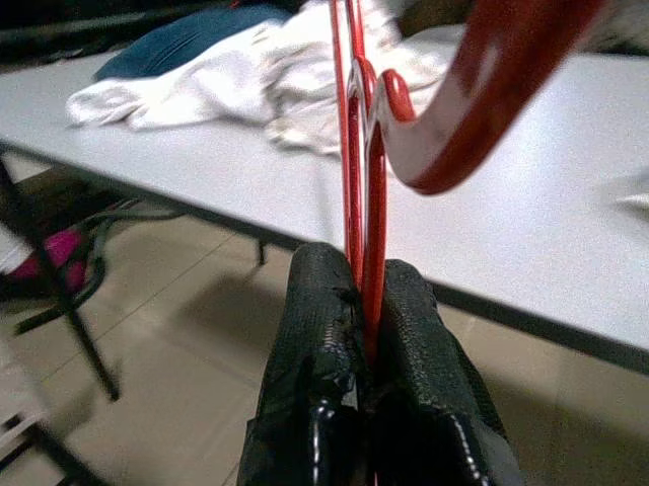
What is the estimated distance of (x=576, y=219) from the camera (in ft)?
0.855

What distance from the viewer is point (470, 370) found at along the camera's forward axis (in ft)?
0.204

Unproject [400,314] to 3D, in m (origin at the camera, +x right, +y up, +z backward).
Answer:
(0.013, -0.013, -0.067)

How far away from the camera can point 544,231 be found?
0.252 metres

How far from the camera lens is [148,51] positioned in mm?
458

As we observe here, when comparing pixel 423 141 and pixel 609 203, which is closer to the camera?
pixel 423 141

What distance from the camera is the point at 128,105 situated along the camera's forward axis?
42.6 cm

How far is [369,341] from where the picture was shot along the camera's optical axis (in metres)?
0.068

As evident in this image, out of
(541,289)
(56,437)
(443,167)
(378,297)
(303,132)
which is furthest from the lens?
(56,437)

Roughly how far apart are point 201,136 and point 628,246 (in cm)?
35.0

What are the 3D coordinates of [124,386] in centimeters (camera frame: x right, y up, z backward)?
(-46.3, -34.8, -95.1)

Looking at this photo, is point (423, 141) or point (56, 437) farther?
point (56, 437)

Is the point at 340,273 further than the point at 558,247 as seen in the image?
No

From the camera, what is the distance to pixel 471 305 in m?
0.218

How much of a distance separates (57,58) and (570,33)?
131.2 centimetres

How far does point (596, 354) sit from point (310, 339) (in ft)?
0.642

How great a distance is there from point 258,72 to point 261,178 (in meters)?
0.152

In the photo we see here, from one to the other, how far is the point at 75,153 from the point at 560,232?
0.407 metres

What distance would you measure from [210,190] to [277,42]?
201mm

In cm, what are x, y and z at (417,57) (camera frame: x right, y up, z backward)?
(8.8, 16.7, -37.4)

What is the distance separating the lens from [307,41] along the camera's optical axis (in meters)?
0.394

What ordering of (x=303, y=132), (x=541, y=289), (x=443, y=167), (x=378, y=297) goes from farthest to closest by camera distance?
(x=303, y=132) → (x=541, y=289) → (x=378, y=297) → (x=443, y=167)

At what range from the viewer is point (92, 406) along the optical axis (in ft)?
3.006
